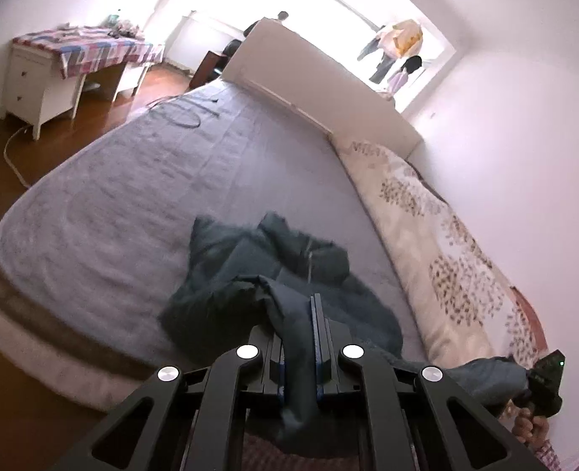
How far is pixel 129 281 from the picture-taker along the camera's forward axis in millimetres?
313

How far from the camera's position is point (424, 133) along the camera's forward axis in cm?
210.7

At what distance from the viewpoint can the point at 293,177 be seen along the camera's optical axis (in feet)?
3.207

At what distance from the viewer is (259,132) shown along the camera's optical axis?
1.120 m

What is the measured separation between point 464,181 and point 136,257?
1.922 meters

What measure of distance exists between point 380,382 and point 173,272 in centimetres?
37.7

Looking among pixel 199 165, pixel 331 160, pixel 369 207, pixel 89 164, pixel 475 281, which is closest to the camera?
pixel 89 164

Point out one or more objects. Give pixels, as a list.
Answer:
- jacket [277,265]

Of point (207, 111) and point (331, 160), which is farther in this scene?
point (331, 160)

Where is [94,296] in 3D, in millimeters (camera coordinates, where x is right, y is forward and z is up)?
(-259, 260, -79)

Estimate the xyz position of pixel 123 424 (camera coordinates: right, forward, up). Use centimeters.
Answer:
(-4.5, 4.3, -4.9)

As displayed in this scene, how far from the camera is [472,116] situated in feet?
5.171

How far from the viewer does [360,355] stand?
0.250ft

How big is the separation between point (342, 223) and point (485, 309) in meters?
0.675

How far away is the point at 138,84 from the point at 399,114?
2318 millimetres

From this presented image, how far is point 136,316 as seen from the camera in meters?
0.286

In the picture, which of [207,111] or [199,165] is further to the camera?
[207,111]

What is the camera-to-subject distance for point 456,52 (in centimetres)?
186.8
